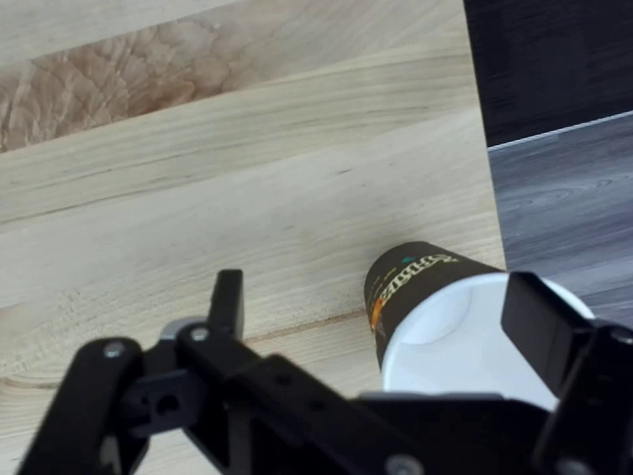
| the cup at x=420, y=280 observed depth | 21.4 centimeters |
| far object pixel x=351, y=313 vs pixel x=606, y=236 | Pixel x=606, y=236 |
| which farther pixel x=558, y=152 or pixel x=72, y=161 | Pixel x=558, y=152 |
